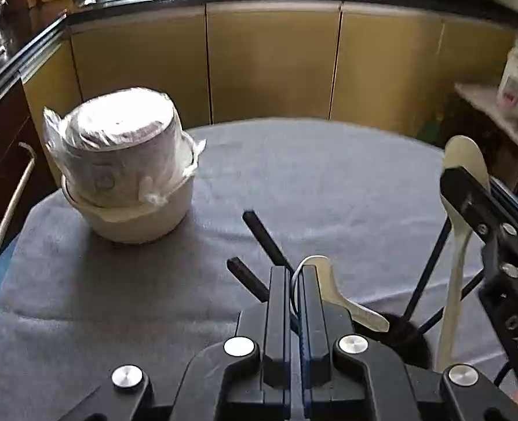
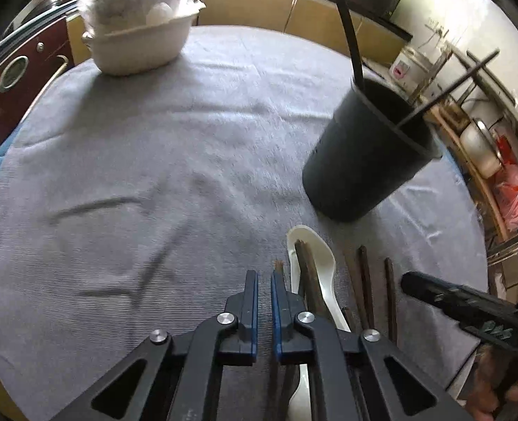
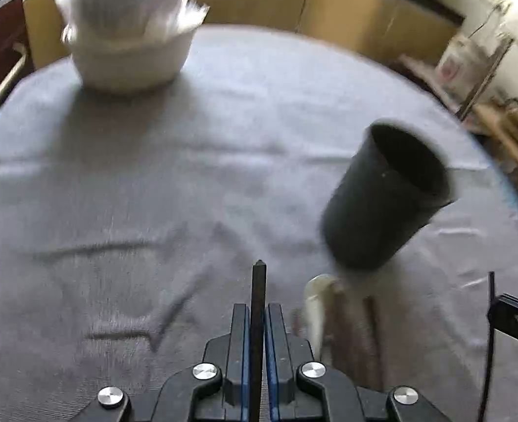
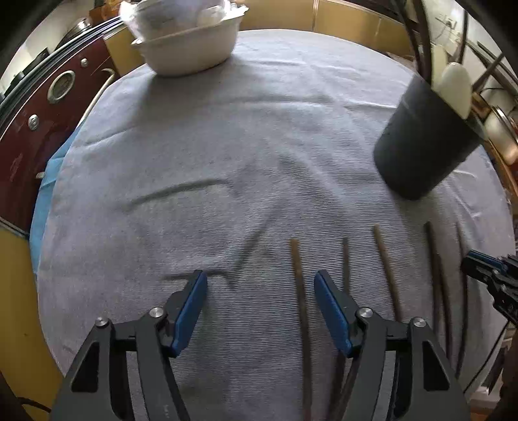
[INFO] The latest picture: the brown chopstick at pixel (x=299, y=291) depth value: 125 mm
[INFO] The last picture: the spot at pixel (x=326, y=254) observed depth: 134 mm
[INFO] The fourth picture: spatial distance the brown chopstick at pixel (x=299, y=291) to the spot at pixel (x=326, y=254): 33 mm
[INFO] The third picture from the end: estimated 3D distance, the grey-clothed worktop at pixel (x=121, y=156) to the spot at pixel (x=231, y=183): 107 mm
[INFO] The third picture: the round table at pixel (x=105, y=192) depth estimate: 241 mm
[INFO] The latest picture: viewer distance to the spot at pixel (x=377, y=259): 131 mm
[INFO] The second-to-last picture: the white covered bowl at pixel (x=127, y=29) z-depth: 253 mm
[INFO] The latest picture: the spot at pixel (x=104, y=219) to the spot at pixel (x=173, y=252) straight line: 85 mm
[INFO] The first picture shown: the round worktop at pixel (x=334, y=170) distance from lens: 557 mm
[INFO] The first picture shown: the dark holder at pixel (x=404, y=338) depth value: 253 mm
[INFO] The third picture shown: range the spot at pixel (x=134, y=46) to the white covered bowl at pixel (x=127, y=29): 23 mm
